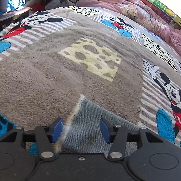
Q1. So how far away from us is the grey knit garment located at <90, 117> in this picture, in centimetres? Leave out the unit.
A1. 17.1

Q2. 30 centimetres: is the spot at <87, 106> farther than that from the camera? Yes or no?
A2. no

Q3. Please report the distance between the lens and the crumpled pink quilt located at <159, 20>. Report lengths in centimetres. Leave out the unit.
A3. 106.1

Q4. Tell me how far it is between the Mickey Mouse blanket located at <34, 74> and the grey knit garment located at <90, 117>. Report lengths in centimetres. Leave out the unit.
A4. 12.6

